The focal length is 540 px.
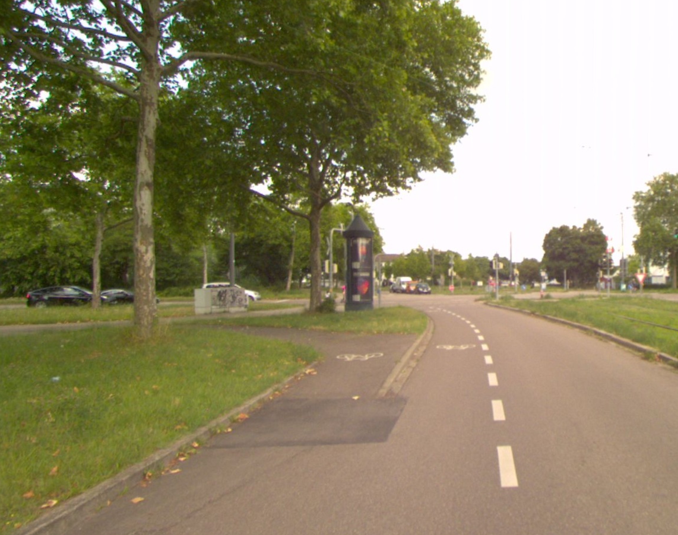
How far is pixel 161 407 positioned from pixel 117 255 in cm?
5652

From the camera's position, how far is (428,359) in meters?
11.2

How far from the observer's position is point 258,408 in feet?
24.6

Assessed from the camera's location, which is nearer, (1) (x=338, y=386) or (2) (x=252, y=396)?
(2) (x=252, y=396)

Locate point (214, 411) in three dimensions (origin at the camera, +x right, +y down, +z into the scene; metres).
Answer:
(-1.33, 1.71, 6.99)

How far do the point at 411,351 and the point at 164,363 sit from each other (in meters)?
4.61

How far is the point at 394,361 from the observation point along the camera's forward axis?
35.0ft

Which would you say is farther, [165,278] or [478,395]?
[165,278]

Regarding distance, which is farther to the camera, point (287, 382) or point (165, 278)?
point (165, 278)

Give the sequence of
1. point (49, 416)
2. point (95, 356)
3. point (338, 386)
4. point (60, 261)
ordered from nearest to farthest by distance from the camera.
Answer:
point (49, 416) → point (338, 386) → point (95, 356) → point (60, 261)

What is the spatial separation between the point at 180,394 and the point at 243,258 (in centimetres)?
6320

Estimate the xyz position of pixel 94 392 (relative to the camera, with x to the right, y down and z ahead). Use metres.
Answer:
(-2.99, 1.65, 8.27)

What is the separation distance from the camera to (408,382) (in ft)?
29.5

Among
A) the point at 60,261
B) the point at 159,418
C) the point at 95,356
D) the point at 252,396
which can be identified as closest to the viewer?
the point at 159,418

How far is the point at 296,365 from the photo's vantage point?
9996mm

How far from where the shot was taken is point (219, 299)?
32.8 meters

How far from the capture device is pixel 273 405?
25.7ft

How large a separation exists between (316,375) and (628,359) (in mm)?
5880

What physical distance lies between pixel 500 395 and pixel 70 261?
5736 centimetres

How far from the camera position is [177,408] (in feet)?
23.7

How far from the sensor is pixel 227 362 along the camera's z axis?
10.4 meters

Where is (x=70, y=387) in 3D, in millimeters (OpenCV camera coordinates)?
(-3402, 1652, 8643)

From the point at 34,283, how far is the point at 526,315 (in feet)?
192
